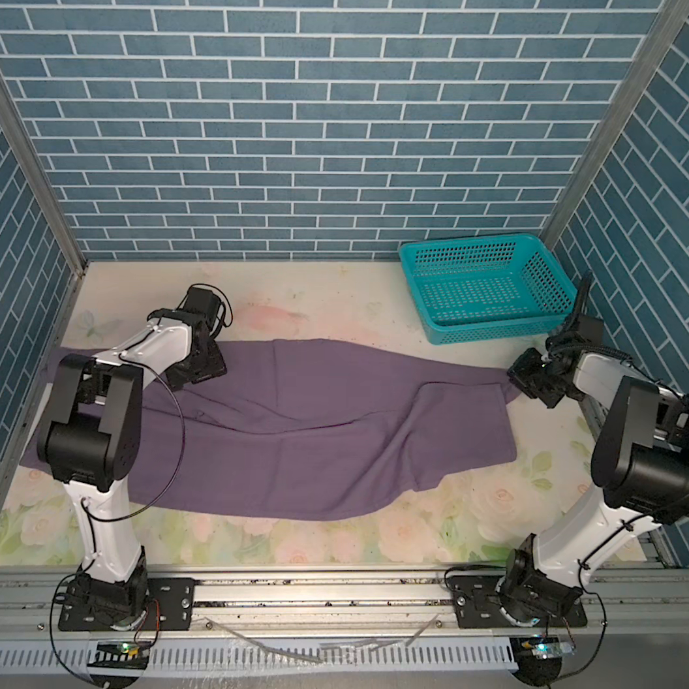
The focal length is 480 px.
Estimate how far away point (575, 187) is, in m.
1.073
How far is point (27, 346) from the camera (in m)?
1.053
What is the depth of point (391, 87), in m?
0.918
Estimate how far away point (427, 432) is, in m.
0.931
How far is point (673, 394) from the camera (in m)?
0.526
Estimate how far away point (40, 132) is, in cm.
99.5
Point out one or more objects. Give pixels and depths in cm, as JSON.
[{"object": "teal plastic basket", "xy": [460, 288], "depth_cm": 118.8}, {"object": "aluminium front rail", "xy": [659, 604], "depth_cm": 77.1}]
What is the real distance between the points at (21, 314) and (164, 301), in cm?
29.8
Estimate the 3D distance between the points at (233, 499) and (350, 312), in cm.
49.8
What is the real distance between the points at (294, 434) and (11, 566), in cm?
51.9
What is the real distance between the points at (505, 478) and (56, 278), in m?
1.091
